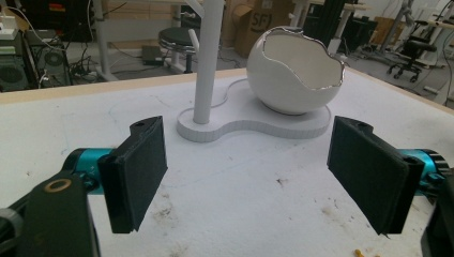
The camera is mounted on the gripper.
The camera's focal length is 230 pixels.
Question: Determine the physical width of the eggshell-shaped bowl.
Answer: 125 mm

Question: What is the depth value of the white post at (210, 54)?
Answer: Roughly 241 mm.

